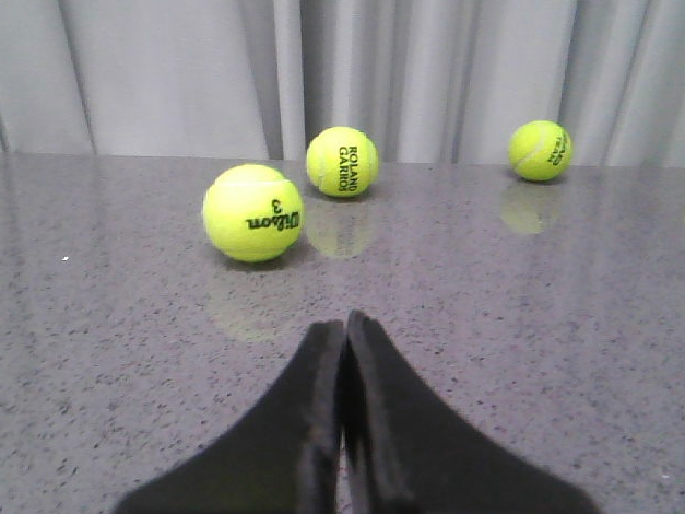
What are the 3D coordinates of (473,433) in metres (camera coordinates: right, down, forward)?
(0.018, 0.024, 0.075)

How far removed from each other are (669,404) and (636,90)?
1.629 ft

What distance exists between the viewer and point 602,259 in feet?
1.336

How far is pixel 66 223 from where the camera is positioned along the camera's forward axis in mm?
443

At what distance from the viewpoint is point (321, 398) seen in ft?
0.282

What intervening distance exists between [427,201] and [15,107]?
466 mm

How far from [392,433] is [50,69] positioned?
2.090ft

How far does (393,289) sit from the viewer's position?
35.5 cm

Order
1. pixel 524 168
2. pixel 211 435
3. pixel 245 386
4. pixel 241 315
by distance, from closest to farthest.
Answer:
pixel 211 435 < pixel 245 386 < pixel 241 315 < pixel 524 168

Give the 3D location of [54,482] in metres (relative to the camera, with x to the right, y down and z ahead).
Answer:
(-0.109, 0.085, 0.208)

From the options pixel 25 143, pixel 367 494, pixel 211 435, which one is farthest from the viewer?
pixel 25 143

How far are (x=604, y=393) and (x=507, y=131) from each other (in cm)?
44.8

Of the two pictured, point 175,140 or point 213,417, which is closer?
point 213,417

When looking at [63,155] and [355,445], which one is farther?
[63,155]

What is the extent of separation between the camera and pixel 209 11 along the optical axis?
0.558 metres

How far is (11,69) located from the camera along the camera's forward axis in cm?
57.2

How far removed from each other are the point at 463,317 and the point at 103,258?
0.831ft

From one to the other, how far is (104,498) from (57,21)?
52.8cm

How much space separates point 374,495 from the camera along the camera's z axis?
73 millimetres

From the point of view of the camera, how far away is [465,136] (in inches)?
26.25

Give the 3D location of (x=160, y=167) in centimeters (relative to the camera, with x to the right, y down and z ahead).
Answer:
(-20.4, -10.0, 59.9)

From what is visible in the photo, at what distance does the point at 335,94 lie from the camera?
2.009 feet

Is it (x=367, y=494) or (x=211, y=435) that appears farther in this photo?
(x=211, y=435)
